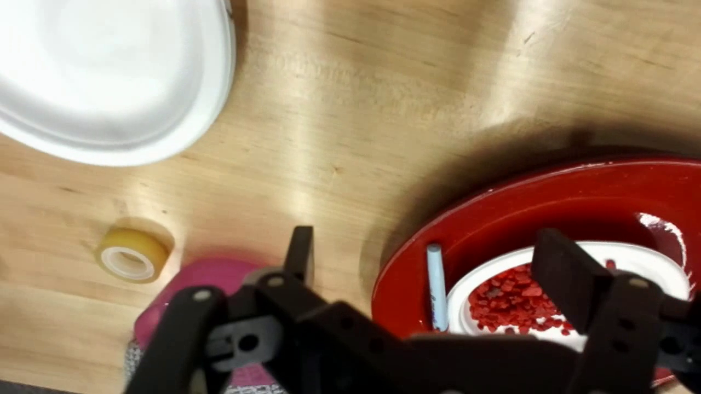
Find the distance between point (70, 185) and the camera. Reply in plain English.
The distance from the camera to point (70, 185) is 25.4cm.

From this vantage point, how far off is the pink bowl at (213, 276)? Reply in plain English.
The range from the camera to the pink bowl at (213, 276) is 27.3cm.

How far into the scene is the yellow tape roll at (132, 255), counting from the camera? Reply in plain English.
The yellow tape roll at (132, 255) is at a depth of 29.5cm.

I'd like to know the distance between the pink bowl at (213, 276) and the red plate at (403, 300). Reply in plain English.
The pink bowl at (213, 276) and the red plate at (403, 300) sit about 13.0cm from each other.

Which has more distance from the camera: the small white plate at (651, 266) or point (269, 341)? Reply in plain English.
Measured from the camera, the farther of point (269, 341) and the small white plate at (651, 266) is the small white plate at (651, 266).

